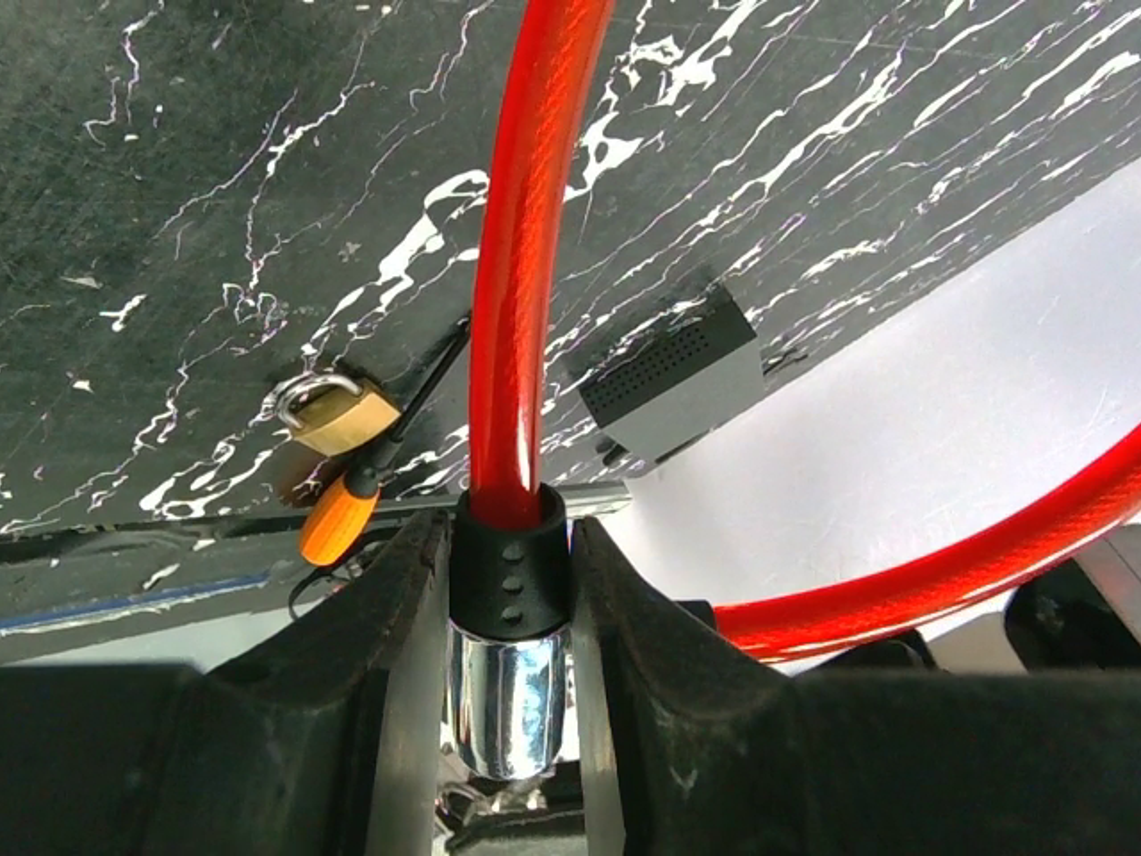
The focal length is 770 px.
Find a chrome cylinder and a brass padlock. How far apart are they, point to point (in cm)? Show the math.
Chrome cylinder: pixel (505, 676), depth ≈ 13.9 cm
Brass padlock: pixel (348, 414), depth ≈ 30.0 cm
Gap in the image plane ≈ 8.2 cm
Depth gap = 30.0 - 13.9 = 16.1 cm
Total distance = sqrt(gap in the image plane^2 + depth gap^2) = sqrt(8.2^2 + 16.1^2) = 18.1 cm
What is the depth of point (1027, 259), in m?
0.62
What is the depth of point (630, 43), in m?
0.20
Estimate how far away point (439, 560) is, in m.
0.12
